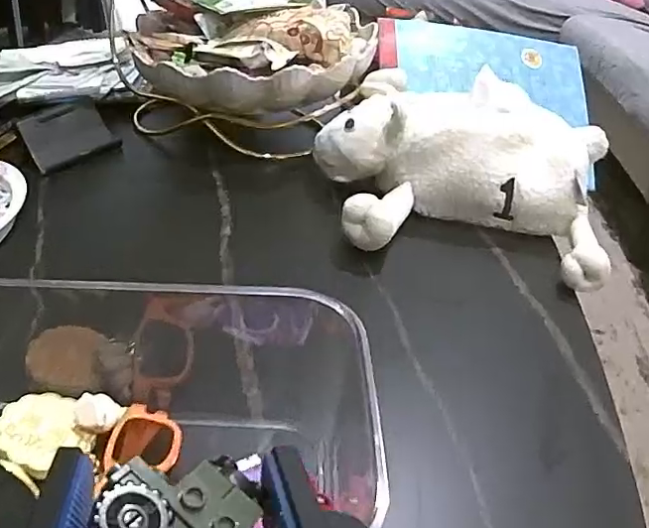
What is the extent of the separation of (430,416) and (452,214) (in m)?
0.234

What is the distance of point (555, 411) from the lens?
0.379m

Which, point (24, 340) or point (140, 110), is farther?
point (140, 110)

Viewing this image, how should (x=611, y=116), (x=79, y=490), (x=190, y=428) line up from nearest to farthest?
(x=79, y=490) < (x=190, y=428) < (x=611, y=116)

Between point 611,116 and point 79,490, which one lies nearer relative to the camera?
point 79,490

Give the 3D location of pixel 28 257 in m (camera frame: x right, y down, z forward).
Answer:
(-0.240, -0.007, 0.455)

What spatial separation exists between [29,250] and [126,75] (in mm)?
377

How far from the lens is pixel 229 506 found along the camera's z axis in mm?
102

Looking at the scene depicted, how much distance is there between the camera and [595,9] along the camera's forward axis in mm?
1773

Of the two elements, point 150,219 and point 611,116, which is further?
point 611,116

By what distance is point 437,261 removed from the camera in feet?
1.651

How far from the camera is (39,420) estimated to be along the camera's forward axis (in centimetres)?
30.3

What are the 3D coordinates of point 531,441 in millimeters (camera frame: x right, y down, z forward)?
(134, 106, 357)

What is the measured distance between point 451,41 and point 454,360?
16.35 inches

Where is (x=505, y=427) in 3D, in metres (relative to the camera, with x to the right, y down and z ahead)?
(0.118, 0.099, 0.365)

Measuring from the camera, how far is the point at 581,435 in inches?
14.34

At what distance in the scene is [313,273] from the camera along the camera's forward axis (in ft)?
1.554

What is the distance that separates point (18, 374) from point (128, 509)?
26.9 cm

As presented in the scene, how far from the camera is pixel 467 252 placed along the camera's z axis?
519 mm

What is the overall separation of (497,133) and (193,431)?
368mm

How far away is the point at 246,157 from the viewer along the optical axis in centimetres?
63.1

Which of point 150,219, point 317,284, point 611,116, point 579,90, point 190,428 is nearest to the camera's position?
point 190,428

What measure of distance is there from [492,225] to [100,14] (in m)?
2.508
